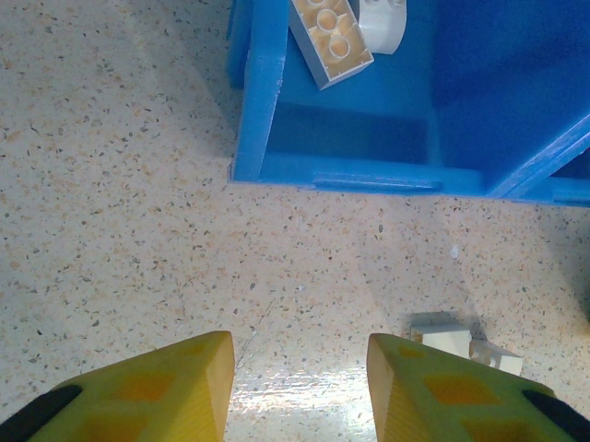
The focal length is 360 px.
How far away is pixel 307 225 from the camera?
0.766ft

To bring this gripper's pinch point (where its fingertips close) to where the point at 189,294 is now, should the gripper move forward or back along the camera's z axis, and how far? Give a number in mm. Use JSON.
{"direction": "forward", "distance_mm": 123}

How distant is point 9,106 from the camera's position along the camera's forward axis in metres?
0.188

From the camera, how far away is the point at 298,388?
236 millimetres

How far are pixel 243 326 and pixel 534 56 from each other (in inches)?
8.53

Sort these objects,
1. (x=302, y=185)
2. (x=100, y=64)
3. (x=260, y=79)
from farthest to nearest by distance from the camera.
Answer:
(x=100, y=64)
(x=302, y=185)
(x=260, y=79)

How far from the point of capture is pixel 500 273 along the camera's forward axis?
27.5 cm

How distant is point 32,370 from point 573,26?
319 millimetres

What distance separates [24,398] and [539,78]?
31.6 cm

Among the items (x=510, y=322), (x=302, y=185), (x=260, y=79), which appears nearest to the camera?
(x=260, y=79)

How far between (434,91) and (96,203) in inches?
8.96

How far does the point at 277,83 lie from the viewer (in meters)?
0.120

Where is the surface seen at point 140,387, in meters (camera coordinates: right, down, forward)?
(-0.030, 0.032, 0.069)

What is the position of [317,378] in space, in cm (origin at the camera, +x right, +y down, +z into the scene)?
(1.5, 10.6, 24.0)

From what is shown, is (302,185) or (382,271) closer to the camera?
(302,185)

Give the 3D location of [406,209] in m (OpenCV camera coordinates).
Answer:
(0.078, -0.008, 0.252)

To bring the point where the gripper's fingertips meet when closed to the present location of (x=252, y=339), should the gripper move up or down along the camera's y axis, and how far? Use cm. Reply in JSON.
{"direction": "down", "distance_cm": 4.1}

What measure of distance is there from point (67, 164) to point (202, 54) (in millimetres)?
99

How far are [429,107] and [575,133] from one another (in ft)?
0.335

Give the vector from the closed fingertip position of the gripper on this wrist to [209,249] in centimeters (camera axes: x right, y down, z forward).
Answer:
(-5.3, -1.7, 12.5)

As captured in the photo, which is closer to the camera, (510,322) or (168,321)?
(168,321)

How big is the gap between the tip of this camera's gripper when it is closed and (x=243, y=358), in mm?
147

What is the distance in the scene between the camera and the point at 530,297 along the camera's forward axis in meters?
0.284

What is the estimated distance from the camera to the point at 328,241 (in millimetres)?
238

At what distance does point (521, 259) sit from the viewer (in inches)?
11.01

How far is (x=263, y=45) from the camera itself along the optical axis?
0.112 m

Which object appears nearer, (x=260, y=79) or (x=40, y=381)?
(x=260, y=79)
